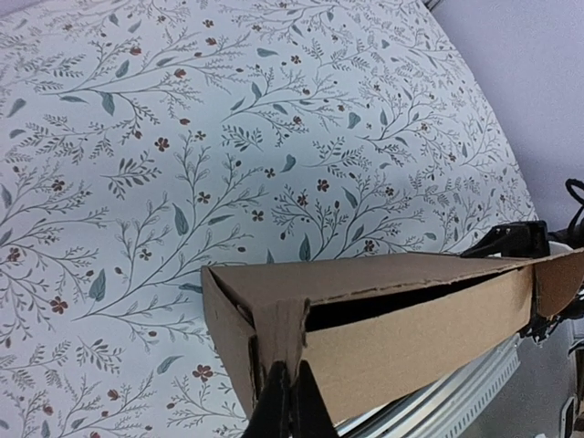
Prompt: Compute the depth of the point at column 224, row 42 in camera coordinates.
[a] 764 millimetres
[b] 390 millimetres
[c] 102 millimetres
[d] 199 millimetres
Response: b

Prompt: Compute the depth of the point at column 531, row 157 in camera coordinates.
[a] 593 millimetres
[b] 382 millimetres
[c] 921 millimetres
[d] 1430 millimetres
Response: a

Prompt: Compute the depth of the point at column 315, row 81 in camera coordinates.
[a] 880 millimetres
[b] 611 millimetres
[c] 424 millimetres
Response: c

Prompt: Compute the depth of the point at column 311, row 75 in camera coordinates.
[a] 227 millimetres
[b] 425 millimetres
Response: b

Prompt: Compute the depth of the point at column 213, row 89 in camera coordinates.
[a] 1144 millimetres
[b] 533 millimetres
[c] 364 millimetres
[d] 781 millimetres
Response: c

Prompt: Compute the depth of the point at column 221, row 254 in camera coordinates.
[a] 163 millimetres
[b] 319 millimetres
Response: b

